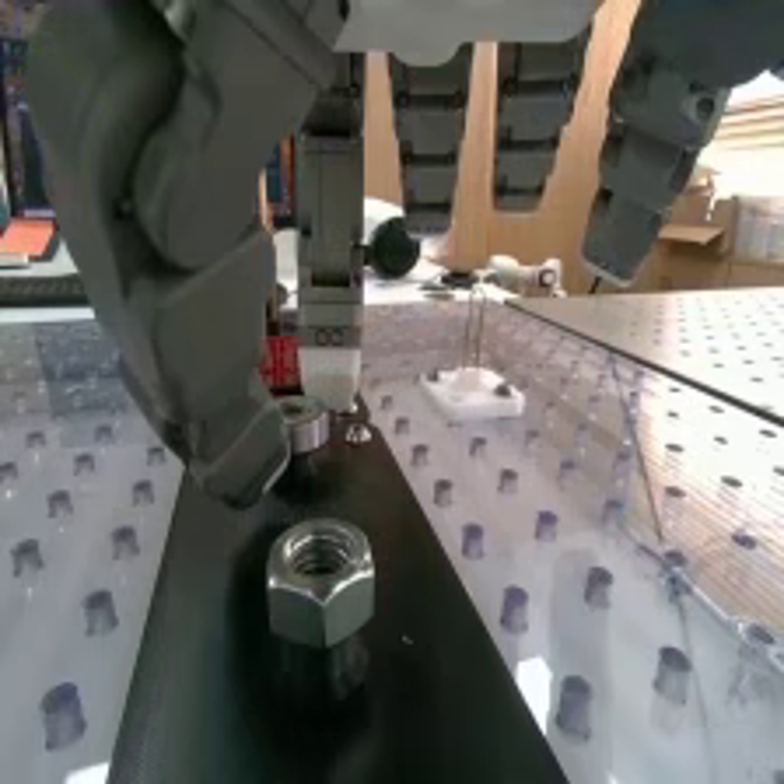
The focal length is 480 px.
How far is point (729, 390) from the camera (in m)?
0.249
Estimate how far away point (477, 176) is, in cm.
260.7
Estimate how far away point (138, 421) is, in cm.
20.7
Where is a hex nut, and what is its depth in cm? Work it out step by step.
Position in the image: (341, 593)
Edge pixels: (267, 582), (372, 582)
Size in pixels = 372 − 267 = 105 px
Physical size ≈ 1.8 cm
Depth = focal length × physical size / size in pixels = 480 × 1.8 / 105 = 8.2 cm
